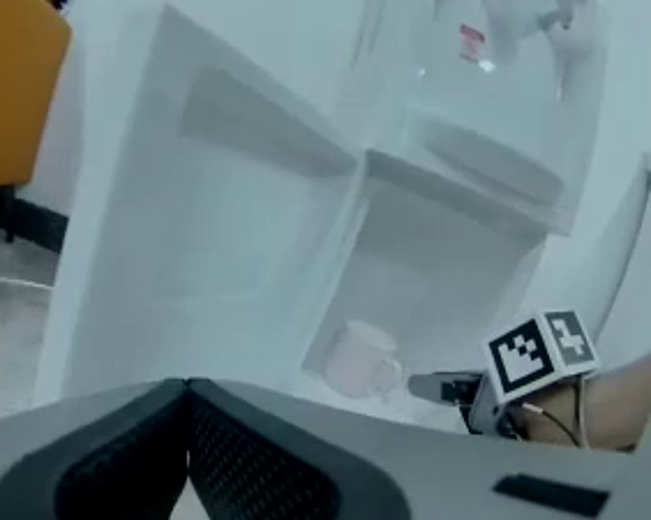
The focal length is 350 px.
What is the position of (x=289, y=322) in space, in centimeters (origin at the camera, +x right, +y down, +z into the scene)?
(-3.9, 7.2, 40.7)

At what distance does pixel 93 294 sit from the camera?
145 mm

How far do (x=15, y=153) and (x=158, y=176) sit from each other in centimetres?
64.5

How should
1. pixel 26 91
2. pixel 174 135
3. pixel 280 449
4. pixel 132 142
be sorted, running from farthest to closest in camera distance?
pixel 26 91
pixel 174 135
pixel 132 142
pixel 280 449

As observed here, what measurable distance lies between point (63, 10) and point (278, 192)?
727 millimetres

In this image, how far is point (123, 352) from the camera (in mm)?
184

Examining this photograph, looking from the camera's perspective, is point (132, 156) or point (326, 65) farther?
point (326, 65)

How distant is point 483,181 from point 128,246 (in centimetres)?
37.2

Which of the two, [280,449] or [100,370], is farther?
[100,370]

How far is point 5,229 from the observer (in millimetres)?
581

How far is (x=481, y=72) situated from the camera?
0.40m

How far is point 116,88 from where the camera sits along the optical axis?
12.4cm

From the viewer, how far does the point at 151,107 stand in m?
0.13

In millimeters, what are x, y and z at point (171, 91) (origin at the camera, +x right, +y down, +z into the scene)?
(-67, -80, 140)

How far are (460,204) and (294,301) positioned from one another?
23.1 centimetres

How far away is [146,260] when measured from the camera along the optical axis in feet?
0.57

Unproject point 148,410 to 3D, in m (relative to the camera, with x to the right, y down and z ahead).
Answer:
(-0.044, 0.042, 0.082)

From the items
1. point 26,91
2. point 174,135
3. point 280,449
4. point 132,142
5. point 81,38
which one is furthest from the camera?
point 81,38

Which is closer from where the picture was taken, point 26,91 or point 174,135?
point 174,135

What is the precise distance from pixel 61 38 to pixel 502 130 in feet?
2.66

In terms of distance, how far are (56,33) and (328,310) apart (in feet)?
2.45

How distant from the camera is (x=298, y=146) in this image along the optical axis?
11.22 inches

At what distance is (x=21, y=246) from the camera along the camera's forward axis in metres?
0.59
